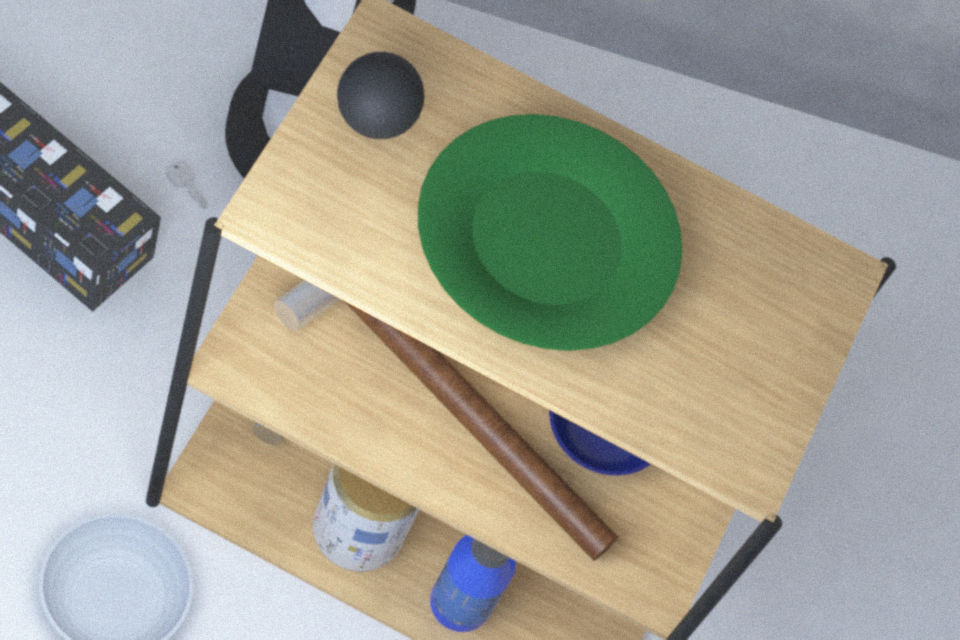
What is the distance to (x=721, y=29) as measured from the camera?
7.341ft

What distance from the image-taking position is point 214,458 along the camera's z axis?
72.02 inches

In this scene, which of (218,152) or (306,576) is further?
(218,152)

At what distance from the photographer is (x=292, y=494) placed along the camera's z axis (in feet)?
6.001

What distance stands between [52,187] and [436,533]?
417mm

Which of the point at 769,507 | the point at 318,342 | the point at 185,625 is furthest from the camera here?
the point at 185,625

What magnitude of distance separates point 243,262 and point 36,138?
201 millimetres

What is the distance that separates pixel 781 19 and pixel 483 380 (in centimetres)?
69.5

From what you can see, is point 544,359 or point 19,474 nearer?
point 544,359

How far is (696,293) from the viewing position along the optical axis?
1.487 meters

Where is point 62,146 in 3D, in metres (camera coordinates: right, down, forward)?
(-0.341, -0.142, 1.863)

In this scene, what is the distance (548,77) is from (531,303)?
66.9 cm

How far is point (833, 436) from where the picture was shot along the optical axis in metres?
1.971

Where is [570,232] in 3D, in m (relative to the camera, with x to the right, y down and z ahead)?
(0.059, -0.057, 1.484)

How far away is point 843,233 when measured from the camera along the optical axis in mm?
2074

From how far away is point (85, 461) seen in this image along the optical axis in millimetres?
1812

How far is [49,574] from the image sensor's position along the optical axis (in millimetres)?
1737

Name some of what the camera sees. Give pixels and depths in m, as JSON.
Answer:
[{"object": "plate", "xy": [549, 232], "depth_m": 1.480}, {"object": "hammer", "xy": [470, 416], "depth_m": 1.628}]
